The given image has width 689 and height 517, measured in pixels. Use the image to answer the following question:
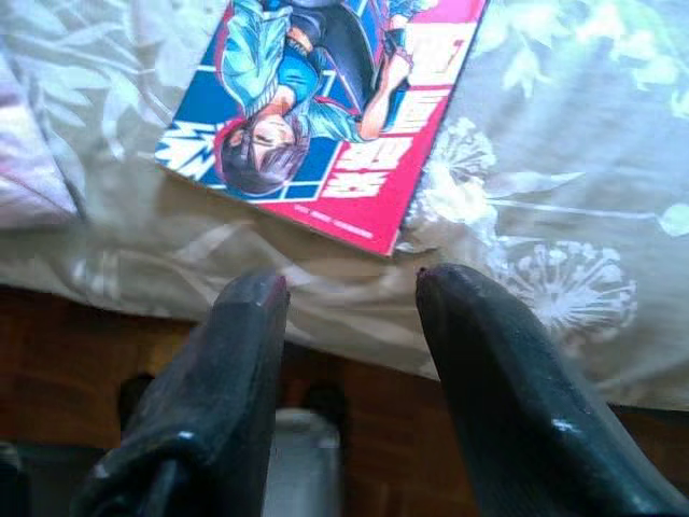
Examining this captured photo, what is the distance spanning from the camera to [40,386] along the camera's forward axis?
832 millimetres

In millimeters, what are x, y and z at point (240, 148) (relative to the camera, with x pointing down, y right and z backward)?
(-64, -59, -252)

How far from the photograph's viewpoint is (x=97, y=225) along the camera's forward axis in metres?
0.272

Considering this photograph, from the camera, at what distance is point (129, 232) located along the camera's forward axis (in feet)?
0.893

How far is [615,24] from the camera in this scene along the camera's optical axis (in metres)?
0.275

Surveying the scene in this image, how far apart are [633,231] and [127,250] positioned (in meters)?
0.318

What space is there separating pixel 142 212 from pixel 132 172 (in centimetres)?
2.5

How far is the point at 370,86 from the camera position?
0.850ft

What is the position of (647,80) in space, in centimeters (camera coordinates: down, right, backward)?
(-11.3, 19.5, -27.1)

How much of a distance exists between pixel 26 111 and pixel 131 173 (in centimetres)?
6.9

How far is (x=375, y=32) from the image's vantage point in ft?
0.861

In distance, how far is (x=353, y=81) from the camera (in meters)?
0.259

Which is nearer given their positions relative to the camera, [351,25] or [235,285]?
[235,285]

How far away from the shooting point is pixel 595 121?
26.8 cm

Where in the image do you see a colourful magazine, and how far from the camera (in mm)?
[324, 97], 257 mm

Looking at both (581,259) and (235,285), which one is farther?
(581,259)

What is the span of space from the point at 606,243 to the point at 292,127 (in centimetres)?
20.5
